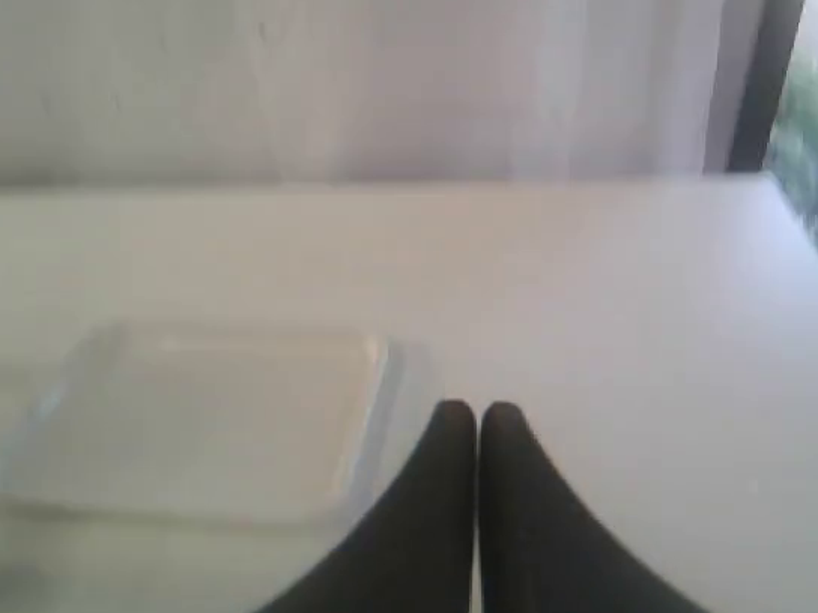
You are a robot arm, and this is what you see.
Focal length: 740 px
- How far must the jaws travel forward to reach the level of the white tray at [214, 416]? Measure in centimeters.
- About 35.4 centimeters.
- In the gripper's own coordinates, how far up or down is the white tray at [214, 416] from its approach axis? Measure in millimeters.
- 199 millimeters down.
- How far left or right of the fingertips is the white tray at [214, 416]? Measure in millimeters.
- 174 millimeters to the left.
